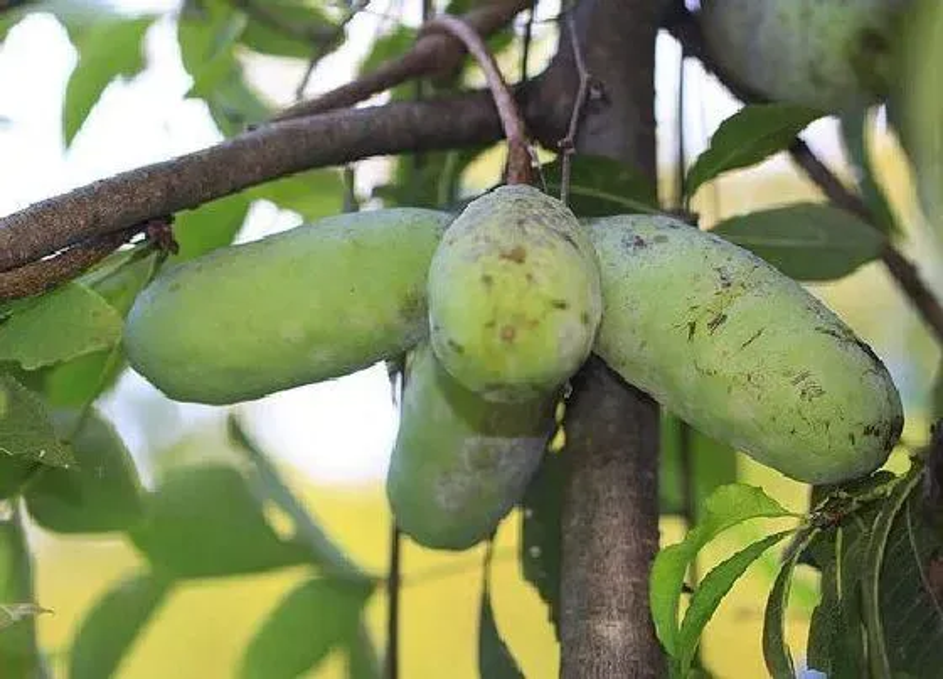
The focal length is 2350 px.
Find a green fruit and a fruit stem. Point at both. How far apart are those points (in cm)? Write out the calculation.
Green fruit: pixel (287, 307), depth ≈ 74.2 cm
Fruit stem: pixel (497, 95), depth ≈ 77.7 cm
Difference in the image plane ≈ 9.7 cm
Depth difference = 77.7 - 74.2 = 3.5 cm
Total distance = √(difference in the image plane² + depth difference²) = √(9.7² + 3.5²) = 10.3 cm
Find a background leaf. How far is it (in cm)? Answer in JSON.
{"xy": [209, 526], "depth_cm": 101.2}
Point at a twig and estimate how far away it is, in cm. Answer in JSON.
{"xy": [576, 110], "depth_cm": 81.2}
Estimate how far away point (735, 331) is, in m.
0.707
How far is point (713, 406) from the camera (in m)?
0.711
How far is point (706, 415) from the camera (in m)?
0.716
